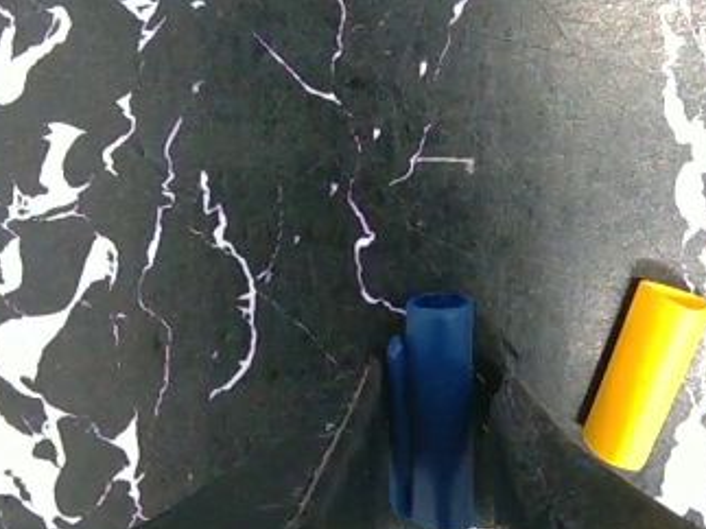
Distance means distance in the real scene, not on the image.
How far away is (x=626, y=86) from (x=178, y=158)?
2.90 inches

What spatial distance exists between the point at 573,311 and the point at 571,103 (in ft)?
0.115

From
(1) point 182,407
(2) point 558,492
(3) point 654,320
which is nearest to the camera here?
(2) point 558,492

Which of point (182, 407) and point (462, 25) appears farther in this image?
point (182, 407)

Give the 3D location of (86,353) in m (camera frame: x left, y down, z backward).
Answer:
(0.047, 0.016, -0.157)

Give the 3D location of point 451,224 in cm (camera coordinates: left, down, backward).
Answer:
(-1.7, -0.7, -14.3)

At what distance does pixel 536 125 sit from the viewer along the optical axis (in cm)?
13.7

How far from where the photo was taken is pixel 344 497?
10.0 cm

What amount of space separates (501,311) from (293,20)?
5.8 centimetres

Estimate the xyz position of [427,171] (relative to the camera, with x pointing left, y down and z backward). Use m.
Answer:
(-0.012, -0.015, -0.141)

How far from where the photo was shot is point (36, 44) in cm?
14.3

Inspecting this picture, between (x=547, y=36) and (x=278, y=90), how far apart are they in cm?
4.4

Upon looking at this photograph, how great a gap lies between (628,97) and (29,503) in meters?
0.131

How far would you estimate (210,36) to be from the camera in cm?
13.9

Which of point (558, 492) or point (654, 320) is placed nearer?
point (558, 492)

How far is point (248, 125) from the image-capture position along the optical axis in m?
0.142

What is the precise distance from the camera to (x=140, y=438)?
0.160m

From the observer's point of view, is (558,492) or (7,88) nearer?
(558,492)

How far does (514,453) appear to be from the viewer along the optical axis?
10.2cm

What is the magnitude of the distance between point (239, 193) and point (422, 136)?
0.105ft

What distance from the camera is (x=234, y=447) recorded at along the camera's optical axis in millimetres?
158

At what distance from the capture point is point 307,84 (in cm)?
13.9

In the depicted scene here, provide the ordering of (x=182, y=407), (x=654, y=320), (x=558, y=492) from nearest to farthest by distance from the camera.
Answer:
(x=558, y=492)
(x=654, y=320)
(x=182, y=407)
